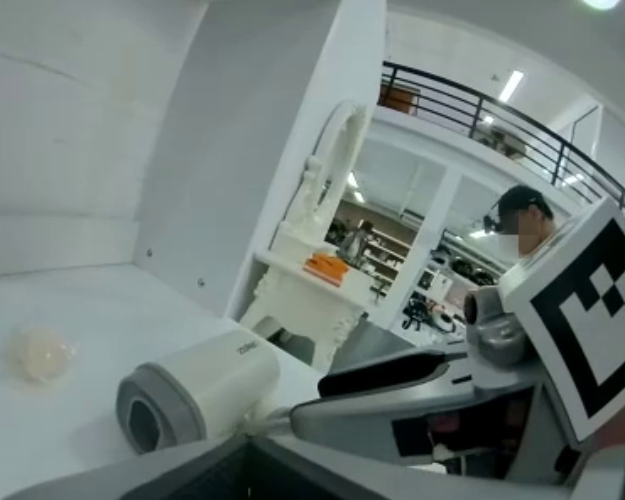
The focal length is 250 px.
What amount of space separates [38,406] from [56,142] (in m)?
0.33

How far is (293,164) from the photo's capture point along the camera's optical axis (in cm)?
98.1

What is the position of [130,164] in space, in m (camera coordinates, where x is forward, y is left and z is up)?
(0.356, 0.287, 0.157)

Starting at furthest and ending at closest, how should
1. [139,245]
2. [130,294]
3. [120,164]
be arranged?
[139,245] → [120,164] → [130,294]

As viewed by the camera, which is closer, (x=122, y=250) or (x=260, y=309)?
(x=122, y=250)

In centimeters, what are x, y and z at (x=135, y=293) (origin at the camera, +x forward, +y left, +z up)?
(30.4, 24.9, -5.3)

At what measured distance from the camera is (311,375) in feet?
1.03

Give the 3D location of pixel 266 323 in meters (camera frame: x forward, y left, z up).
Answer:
(1.015, 0.186, -0.302)

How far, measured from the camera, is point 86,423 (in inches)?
4.17

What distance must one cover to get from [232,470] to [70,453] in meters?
0.13

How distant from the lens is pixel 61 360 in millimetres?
137

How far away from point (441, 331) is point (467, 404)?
407.8 cm

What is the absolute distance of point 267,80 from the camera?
33.6cm

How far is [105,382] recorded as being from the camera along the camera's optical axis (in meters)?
0.15

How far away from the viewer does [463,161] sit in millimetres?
3344

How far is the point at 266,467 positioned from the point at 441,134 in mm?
4079

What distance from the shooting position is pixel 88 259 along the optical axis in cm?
30.3

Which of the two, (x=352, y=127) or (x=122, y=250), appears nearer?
(x=122, y=250)

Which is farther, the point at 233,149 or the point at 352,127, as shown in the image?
the point at 352,127

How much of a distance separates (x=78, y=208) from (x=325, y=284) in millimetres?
748

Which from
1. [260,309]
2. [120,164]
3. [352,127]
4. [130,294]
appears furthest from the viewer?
[352,127]

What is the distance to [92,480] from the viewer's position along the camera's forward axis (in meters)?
0.04

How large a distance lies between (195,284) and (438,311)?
3.99 meters
